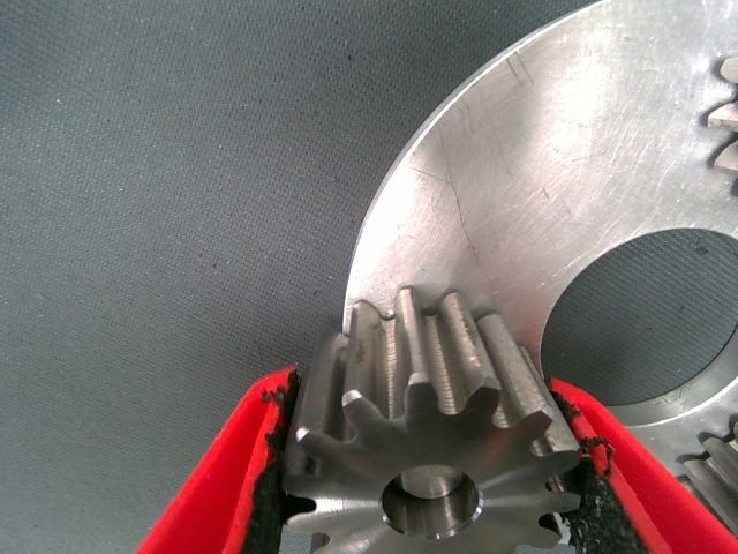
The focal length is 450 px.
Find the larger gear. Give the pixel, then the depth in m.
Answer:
(434, 434), 0.067 m

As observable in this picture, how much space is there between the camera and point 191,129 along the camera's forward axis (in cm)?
8.7

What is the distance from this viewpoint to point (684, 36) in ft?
0.246

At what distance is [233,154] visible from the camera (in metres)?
0.089

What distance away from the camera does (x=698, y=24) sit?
74 mm

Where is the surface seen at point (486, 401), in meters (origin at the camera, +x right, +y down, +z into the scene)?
(0.016, 0.017, 0.065)

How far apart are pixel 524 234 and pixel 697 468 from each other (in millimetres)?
77

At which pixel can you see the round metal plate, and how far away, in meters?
(543, 174), 0.083 meters

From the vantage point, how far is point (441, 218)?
0.086 m

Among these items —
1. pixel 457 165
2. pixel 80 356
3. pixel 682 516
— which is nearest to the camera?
pixel 682 516

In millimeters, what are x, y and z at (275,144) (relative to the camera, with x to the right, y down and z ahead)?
(-20, -27, 88)

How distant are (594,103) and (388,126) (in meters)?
0.037

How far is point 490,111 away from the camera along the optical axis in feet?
0.260

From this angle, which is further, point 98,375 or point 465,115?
point 98,375

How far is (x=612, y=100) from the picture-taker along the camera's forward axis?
79mm

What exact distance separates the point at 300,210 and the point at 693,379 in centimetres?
10.5

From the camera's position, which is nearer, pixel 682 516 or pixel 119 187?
pixel 682 516

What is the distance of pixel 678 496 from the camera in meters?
0.062

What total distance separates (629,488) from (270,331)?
0.076 meters
